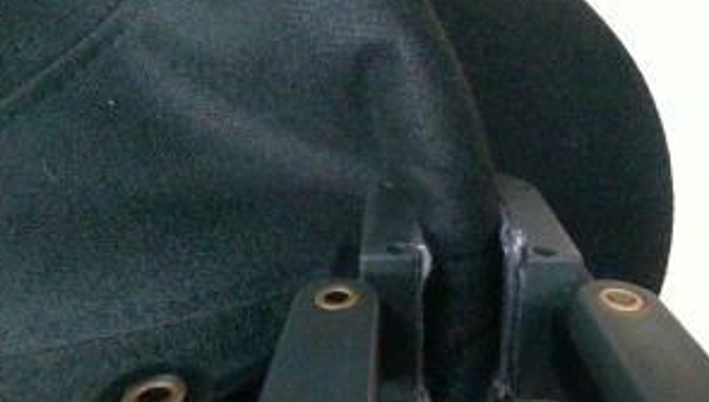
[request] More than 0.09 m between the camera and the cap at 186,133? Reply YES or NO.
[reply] YES
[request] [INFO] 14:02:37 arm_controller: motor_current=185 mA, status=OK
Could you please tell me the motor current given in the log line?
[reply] 185 mA
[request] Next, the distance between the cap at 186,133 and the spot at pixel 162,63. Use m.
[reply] 0.026
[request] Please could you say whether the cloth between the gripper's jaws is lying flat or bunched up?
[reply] Bunched up
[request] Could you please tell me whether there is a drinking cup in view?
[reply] No, there isn't.
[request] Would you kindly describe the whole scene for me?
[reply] A dark fabric item that looks like a cap fills most of the view, with a rounded, brim-like part at the right. Dark gripper jaws with brass-coloured rings reach in from the bottom, with some of the fabric between them. The background at the right is pale and plain.
